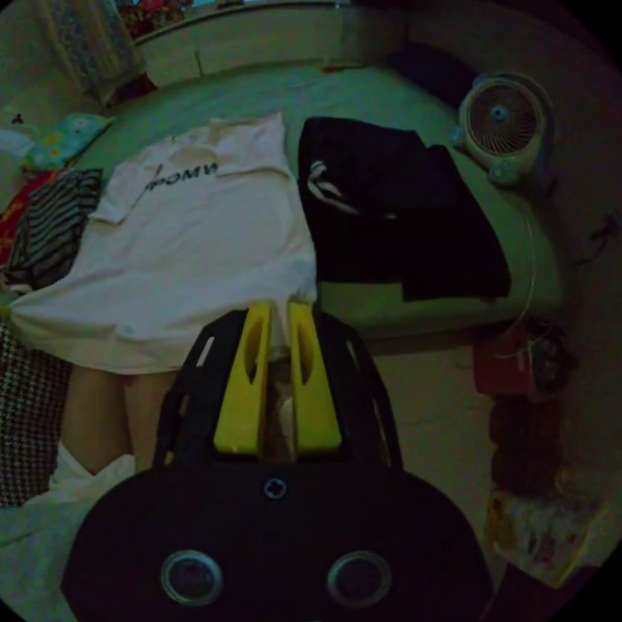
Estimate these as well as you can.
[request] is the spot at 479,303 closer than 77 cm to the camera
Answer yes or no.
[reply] yes
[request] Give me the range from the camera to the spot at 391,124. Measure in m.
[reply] 0.516 m
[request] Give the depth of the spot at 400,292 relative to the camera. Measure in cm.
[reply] 35.5 cm
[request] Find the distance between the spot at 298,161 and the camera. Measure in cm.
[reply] 42.6 cm
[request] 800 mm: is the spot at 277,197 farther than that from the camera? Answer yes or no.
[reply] no
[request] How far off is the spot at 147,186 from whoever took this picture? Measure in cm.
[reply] 43.1 cm
